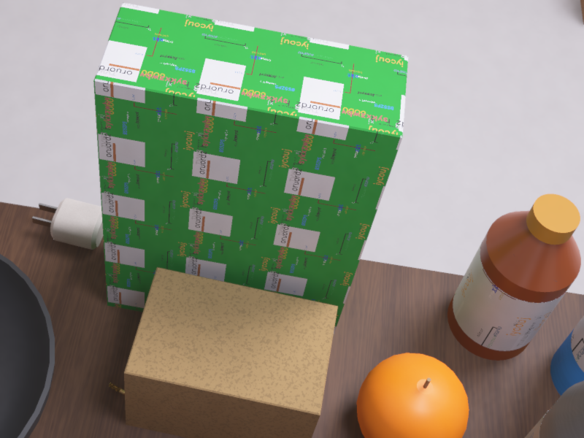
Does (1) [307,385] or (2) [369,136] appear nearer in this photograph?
(2) [369,136]

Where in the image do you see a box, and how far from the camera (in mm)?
(227, 360), 547 mm

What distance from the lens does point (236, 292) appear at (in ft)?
1.89

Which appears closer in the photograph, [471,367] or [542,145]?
[471,367]

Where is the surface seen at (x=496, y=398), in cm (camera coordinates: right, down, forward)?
(14.4, 12.6, 64.3)

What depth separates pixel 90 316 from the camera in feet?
2.10

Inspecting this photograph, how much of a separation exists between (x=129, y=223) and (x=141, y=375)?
0.09m

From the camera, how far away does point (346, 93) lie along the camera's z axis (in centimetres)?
48.0

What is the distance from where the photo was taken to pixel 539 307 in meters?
0.60

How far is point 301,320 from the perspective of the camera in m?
0.57

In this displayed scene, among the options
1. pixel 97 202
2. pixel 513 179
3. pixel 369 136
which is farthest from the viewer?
pixel 513 179

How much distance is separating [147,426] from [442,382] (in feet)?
0.63

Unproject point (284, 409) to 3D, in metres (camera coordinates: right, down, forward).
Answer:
(-0.004, 0.111, 0.537)

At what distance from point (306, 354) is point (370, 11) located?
58.92 inches

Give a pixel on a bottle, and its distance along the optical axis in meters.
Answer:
(516,279), 0.584 meters

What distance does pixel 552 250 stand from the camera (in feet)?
1.89

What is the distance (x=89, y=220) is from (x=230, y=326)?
15.8cm

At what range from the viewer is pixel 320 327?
56.9 centimetres

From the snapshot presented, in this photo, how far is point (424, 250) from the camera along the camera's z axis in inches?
63.07
